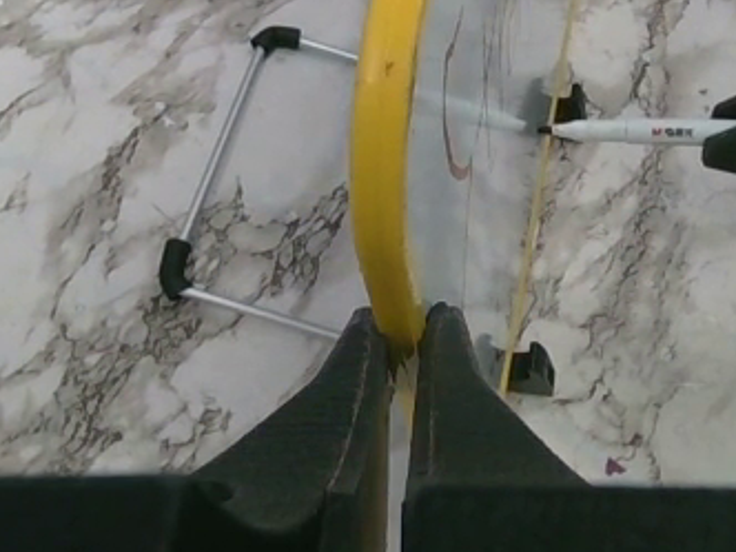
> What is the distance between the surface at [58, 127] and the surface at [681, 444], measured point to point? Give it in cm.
Best guess: 31.3 centimeters.
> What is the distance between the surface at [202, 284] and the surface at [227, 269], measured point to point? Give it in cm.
Best guess: 1.2 centimeters.
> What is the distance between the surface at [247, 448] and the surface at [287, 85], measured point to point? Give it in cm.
Best guess: 35.6 centimeters.
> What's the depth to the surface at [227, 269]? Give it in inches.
15.1 inches from the camera.
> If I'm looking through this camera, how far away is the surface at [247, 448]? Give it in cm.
That's 9.1 centimeters.
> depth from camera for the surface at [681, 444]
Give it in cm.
Maybe 37.9 centimeters.
